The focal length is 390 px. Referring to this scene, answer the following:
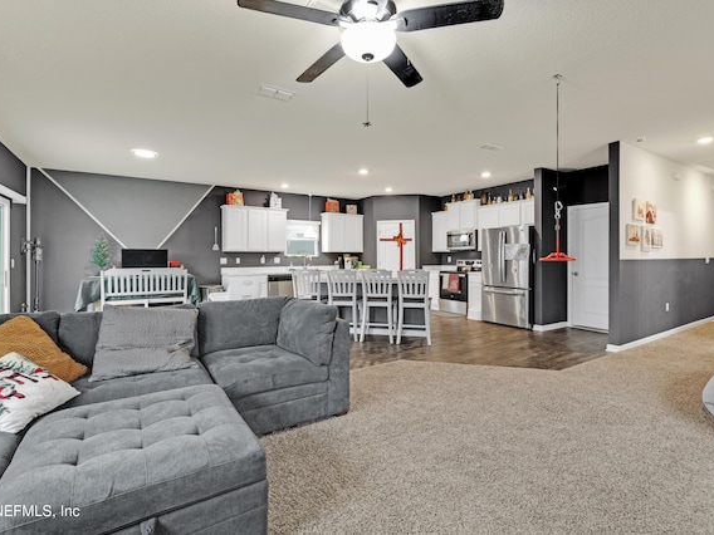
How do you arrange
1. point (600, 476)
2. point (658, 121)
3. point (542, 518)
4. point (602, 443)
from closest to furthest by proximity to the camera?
point (542, 518)
point (600, 476)
point (602, 443)
point (658, 121)

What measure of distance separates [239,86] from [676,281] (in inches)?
261

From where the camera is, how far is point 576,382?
357cm

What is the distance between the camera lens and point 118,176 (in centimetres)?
629

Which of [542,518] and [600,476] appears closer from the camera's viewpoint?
[542,518]

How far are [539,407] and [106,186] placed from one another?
22.3 feet

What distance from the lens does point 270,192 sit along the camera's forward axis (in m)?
7.79

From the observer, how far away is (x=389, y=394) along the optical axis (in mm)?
3187

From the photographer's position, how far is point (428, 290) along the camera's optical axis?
200 inches

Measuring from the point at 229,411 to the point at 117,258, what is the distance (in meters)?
5.76

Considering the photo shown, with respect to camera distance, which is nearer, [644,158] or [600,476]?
[600,476]

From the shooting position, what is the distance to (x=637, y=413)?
2.87 m

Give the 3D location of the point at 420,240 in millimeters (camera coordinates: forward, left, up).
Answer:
(8428, -1366, 584)

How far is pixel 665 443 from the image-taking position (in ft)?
7.93

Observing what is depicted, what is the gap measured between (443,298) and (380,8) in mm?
6846

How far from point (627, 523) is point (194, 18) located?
3356 mm

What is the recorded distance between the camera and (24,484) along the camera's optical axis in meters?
1.14

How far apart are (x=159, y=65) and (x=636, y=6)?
306 cm

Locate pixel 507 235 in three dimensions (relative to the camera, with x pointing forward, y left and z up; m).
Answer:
(6.65, -2.54, 0.54)

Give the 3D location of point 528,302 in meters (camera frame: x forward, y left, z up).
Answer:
(6.30, -2.75, -0.56)

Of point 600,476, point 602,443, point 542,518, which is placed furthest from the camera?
point 602,443

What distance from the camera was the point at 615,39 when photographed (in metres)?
2.53

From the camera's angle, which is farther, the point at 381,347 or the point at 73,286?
the point at 73,286
